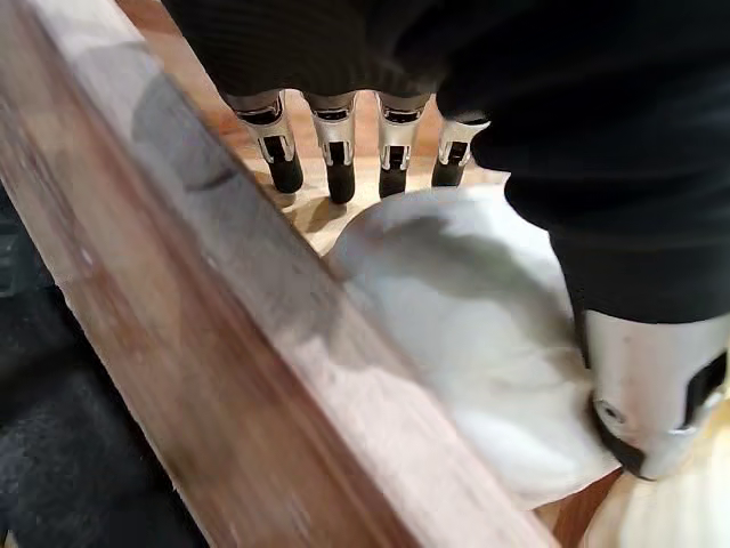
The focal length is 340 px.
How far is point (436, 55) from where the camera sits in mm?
60

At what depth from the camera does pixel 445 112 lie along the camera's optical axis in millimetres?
63

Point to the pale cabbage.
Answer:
[456, 332]

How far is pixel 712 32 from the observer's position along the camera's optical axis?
33mm

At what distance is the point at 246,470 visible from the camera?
5.9cm

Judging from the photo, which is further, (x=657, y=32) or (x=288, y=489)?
(x=288, y=489)

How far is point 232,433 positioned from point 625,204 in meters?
0.077

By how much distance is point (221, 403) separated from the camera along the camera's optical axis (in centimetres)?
5.6

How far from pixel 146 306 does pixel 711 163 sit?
9.0 centimetres

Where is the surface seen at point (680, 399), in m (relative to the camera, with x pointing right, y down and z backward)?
(0.041, 0.015, -0.046)

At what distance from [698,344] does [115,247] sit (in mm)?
104

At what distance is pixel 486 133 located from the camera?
63 mm

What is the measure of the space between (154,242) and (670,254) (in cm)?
6.9

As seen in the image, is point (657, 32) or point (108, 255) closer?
point (657, 32)

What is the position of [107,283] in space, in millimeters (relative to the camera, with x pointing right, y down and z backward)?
(-51, 0, -66)

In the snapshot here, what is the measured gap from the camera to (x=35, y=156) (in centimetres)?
6.6

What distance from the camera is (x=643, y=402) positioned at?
1.87 inches
